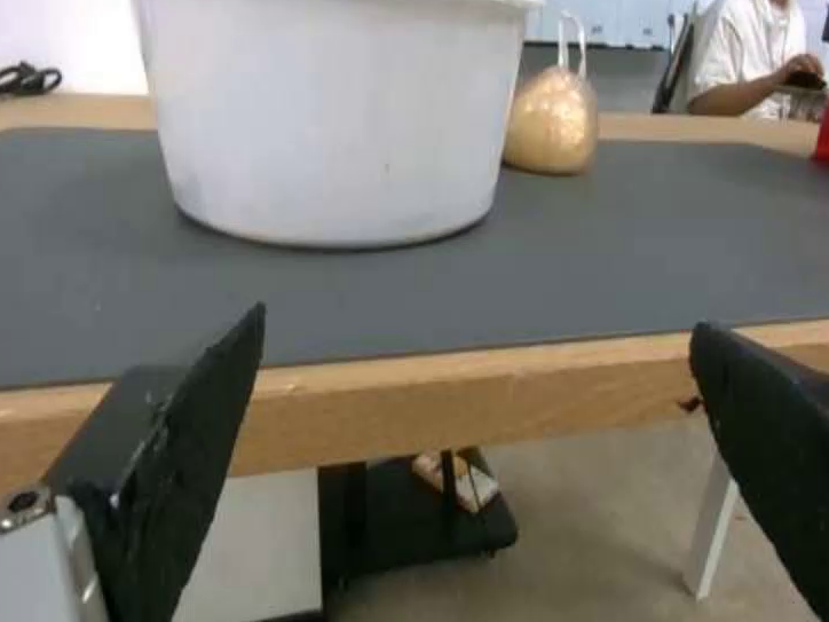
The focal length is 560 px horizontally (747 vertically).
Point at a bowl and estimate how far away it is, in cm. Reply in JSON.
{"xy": [324, 96], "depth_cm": 24.4}
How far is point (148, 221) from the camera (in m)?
0.308
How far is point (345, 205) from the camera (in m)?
0.270
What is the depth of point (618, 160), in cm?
53.3
